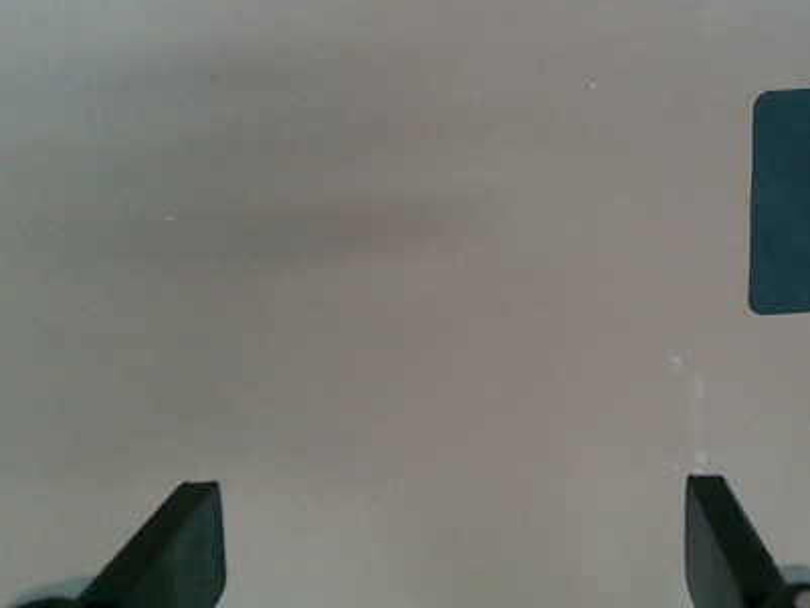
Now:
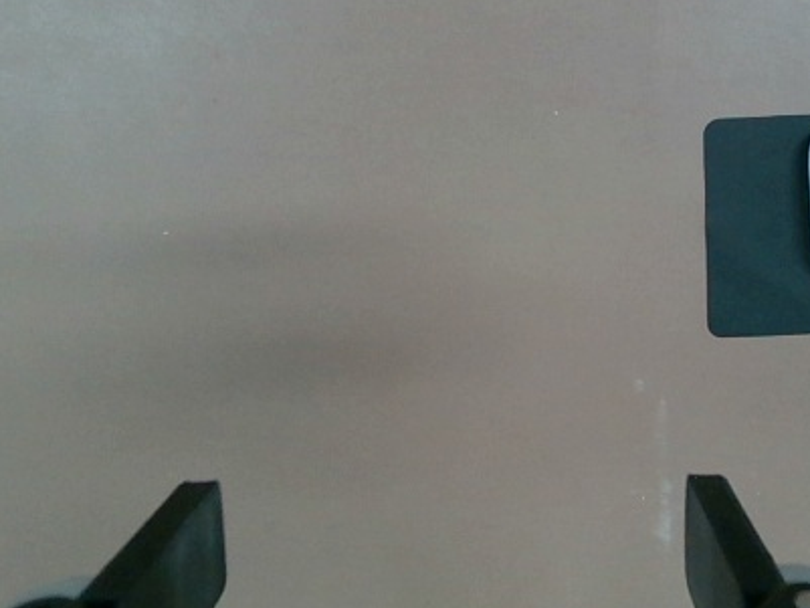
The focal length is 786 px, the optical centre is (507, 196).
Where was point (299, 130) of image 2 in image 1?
[309, 109]
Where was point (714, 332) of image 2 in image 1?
[755, 310]
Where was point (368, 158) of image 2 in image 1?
[386, 138]
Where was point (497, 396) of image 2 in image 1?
[529, 377]
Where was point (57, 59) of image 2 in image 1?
[28, 33]
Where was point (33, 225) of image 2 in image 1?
[21, 214]
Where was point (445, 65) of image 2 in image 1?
[469, 35]
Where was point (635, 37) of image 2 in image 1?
[682, 2]
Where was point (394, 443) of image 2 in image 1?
[423, 423]
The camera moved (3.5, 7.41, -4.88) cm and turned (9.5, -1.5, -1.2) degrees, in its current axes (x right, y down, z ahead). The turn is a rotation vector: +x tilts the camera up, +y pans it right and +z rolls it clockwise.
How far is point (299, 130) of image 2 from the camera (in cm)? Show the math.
Same point in image 1: (309, 109)
Lens distortion: small
Without the rotation = (309, 109) rotated by (-9.5, 1.5, 1.2) degrees = (332, 236)
Shift in y = 236 - 130 = 106 px
Pixels from centre = 236 - 196 = 40 px
Depth = (focal length * move down - pixels from centre * move ahead) / shift = (786 * 7.41 - 40 * (-4.88)) / 106 = (5824.26 - (-195.2)) / 106 = 6019.46 / 106 = 56.8 cm
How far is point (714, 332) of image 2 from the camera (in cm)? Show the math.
Same point in image 1: (755, 310)
Lens distortion: small
Without the rotation = (755, 310) rotated by (-9.5, 1.5, 1.2) degrees = (784, 455)
Shift in y = 455 - 332 = 123 px
Pixels from centre = 455 - 196 = 259 px
Depth = (focal length * move down - pixels from centre * move ahead) / shift = (786 * 7.41 - 259 * (-4.88)) / 123 = (5824.26 - (-1263.92)) / 123 = 7088.18 / 123 = 57.6 cm
